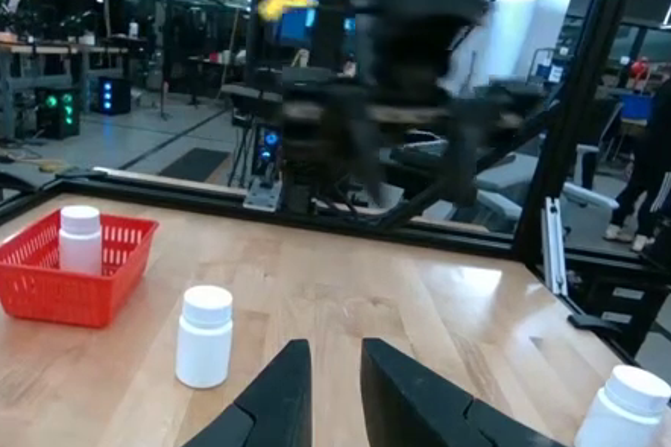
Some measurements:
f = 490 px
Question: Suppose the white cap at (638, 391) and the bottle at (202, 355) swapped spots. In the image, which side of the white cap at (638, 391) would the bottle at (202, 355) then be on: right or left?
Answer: Right.

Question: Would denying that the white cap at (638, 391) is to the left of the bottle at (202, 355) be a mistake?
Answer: No.

